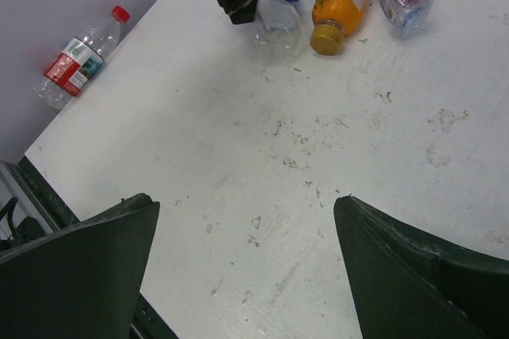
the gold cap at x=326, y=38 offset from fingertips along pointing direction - 11.5in
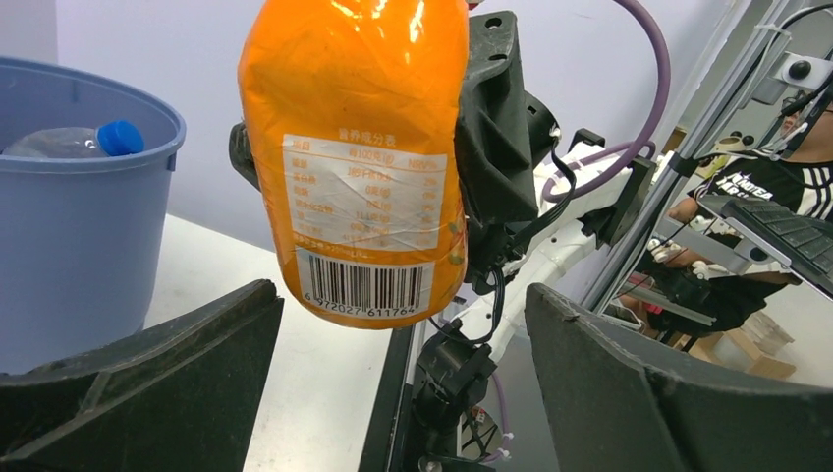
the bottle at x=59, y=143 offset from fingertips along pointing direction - 7.7in
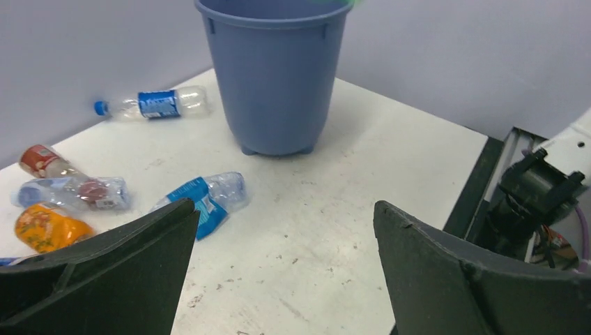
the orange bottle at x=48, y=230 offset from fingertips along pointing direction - 4.4in
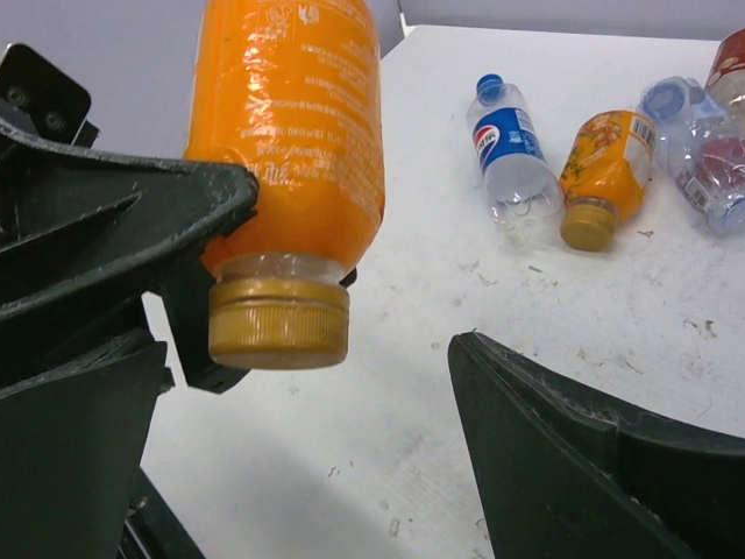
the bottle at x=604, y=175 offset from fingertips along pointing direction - 9.4in
